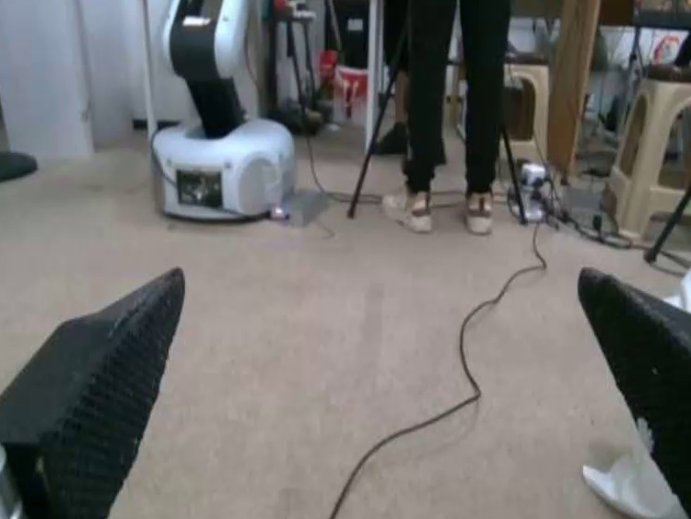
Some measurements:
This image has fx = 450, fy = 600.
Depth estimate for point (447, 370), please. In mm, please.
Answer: It's 1049 mm away.
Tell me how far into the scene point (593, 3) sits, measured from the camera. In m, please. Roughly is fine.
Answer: I'd estimate 2.46 m.
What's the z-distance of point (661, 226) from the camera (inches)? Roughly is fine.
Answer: Looks like 74 in.
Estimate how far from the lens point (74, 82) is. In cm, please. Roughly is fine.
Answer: 255 cm from the camera.
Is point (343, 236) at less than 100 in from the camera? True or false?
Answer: true
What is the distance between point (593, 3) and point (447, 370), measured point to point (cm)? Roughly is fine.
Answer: Approximately 218 cm.
